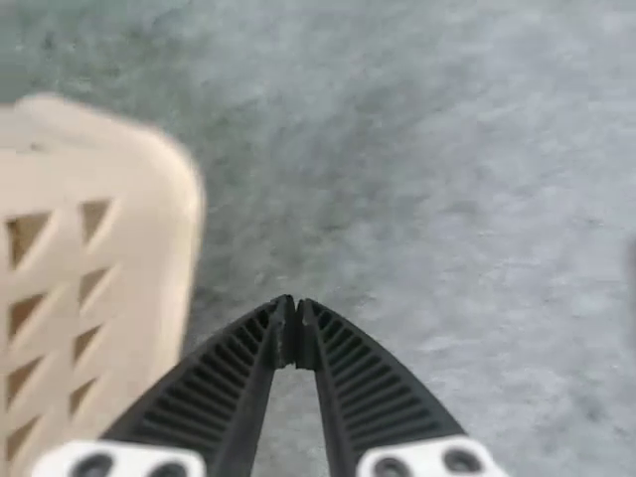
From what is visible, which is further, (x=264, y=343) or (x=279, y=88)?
(x=279, y=88)

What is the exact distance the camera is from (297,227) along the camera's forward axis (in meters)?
0.212

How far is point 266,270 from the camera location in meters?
0.207

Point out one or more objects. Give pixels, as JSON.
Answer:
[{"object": "basket", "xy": [90, 229]}]

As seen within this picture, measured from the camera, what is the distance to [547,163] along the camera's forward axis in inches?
9.63

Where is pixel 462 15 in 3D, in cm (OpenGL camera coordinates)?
(7.2, 11.9, -23.9)

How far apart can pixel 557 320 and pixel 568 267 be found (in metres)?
0.029

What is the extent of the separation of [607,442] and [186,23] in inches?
11.92

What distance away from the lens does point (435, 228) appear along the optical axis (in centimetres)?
22.7

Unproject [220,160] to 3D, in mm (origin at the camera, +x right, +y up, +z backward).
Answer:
(-49, 36, -206)

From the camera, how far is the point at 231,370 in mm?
99

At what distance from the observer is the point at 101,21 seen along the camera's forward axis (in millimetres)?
199

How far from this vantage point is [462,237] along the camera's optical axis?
23.0 cm

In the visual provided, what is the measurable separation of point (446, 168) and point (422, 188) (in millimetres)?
17

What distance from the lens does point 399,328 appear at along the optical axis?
220 millimetres

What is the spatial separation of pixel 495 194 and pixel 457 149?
31 mm

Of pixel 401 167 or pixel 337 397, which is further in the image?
pixel 401 167

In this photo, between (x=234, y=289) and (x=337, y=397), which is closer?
(x=337, y=397)
